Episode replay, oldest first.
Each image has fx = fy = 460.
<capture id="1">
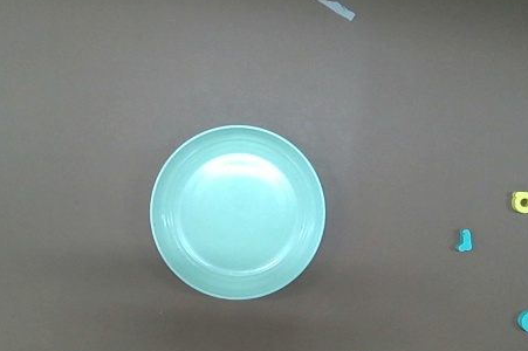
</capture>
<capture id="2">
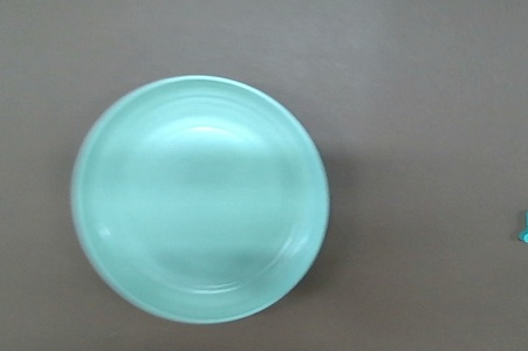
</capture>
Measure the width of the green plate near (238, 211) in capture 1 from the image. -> Just about 20 cm.
